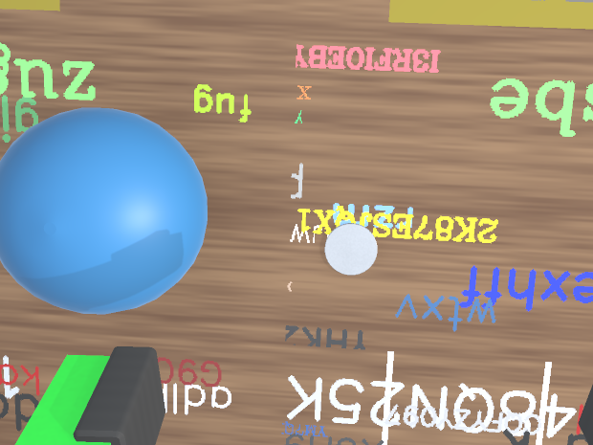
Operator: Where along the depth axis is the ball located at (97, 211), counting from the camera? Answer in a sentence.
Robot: The camera is separated from the ball located at (97, 211) by 15.0 cm.
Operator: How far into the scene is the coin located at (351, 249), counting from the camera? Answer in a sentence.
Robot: The distance between the lens and the coin located at (351, 249) is 20.8 cm.
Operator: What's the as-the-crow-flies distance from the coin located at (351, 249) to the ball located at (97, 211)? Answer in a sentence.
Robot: Measured in 3D, the distance from the coin located at (351, 249) to the ball located at (97, 211) is 9.6 cm.
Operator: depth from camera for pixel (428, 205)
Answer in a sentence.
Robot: Pixel (428, 205) sits 20.5 cm from the camera.
